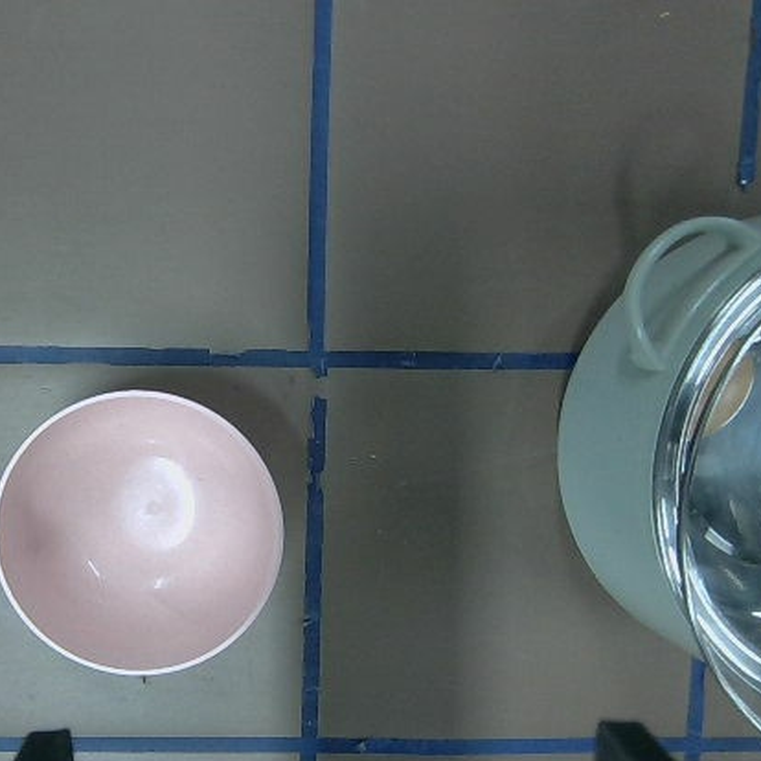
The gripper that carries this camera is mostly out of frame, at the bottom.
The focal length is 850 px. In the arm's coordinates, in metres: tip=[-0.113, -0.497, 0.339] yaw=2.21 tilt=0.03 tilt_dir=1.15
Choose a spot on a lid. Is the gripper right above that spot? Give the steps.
Lid: at (749, 469)
Where the gripper would land: (275, 465)
Error right in the image ≈ 0.261 m
Error up in the image ≈ -0.001 m
Image right, in the arm's axes = (cos(yaw), sin(yaw)) = (cos(2.21), sin(2.21)) = (-0.597, 0.803)
Image up, in the arm's axes = (-sin(yaw), cos(yaw)) = (-0.803, -0.597)
Move = error right * image right + error up * image up = 0.261 * (-0.597, 0.803) + (-0.001) * (-0.803, -0.597) = (-0.155, 0.210) m
Goal = tip + move = (-0.113, -0.497) + (-0.155, 0.210) = (-0.268, -0.287) m
Distance to move = sqrt((-0.155)^2 + 0.210^2) = 0.261 m
Lined up (within 0.02 m)? 0.261 >= 0.02, so no
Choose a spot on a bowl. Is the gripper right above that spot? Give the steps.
Bowl: at (136, 510)
Where the gripper would land: (275, 465)
Error right in the image ≈ -0.080 m
Error up in the image ≈ -0.024 m
Image right, in the arm's axes = (cos(yaw), sin(yaw)) = (cos(2.21), sin(2.21)) = (-0.597, 0.803)
Image up, in the arm's axes = (-sin(yaw), cos(yaw)) = (-0.803, -0.597)
Move = error right * image right + error up * image up = -0.080 * (-0.597, 0.803) + (-0.024) * (-0.803, -0.597) = (0.067, -0.050) m
Goal = tip + move = (-0.113, -0.497) + (0.067, -0.050) = (-0.046, -0.547) m
Distance to move = sqrt(0.067^2 + (-0.050)^2) = 0.084 m
Lined up (within 0.02 m)? 0.084 >= 0.02, so no
